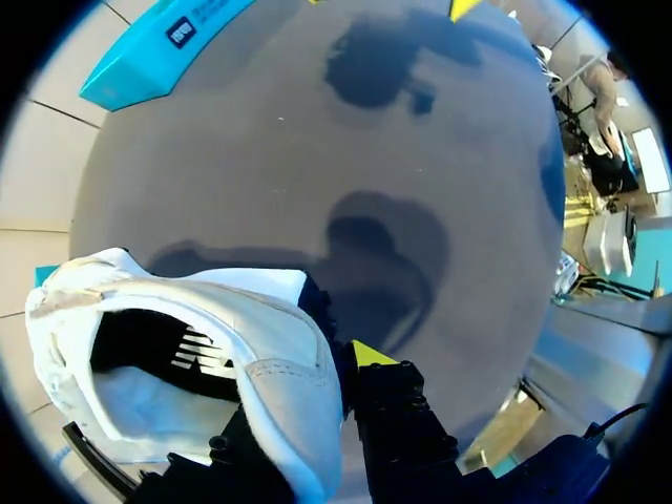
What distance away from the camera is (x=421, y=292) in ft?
0.658

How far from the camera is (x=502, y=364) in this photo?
0.640 ft

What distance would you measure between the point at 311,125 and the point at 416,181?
0.122 meters

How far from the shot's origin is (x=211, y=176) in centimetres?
21.1

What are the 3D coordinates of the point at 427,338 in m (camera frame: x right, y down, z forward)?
(0.095, 0.083, 0.201)

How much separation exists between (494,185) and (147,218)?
434mm

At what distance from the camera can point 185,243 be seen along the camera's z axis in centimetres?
21.5

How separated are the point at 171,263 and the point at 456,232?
12.64 inches

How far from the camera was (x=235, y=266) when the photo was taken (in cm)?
21.2

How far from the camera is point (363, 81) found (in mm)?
197

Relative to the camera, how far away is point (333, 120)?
0.201 meters

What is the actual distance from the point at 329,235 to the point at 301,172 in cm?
6.8

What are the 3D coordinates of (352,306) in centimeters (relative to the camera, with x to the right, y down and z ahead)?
(1.7, 4.6, 20.5)

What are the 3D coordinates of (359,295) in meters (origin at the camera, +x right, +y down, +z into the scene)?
(0.023, 0.036, 0.205)

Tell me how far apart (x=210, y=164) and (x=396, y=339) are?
0.277 meters

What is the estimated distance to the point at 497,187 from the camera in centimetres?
19.1

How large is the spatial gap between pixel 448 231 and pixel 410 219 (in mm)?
42

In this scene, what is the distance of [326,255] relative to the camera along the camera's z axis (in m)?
0.205
